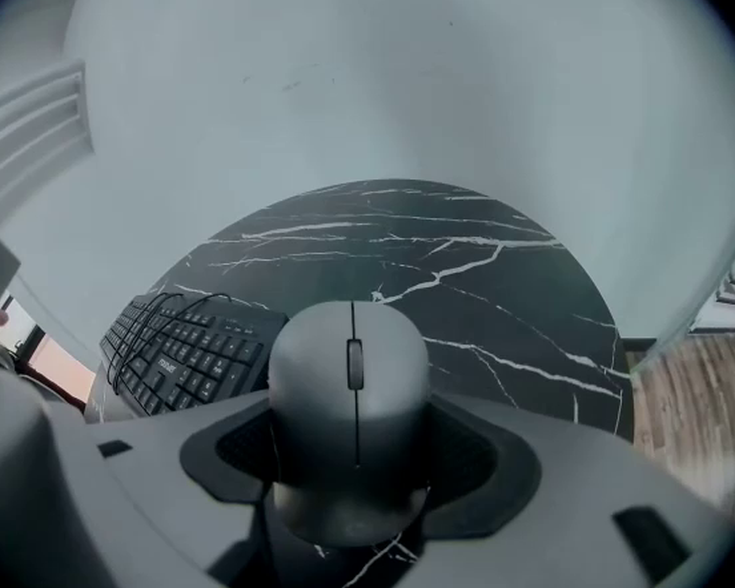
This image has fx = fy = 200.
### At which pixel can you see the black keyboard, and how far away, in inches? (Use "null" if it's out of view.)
(185, 347), 5.9 inches

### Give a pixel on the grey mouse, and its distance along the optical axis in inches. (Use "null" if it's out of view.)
(349, 395), 2.9 inches

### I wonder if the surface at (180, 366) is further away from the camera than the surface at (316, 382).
yes

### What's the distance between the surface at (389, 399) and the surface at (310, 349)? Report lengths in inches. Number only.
1.5

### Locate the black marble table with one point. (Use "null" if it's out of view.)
(493, 276)

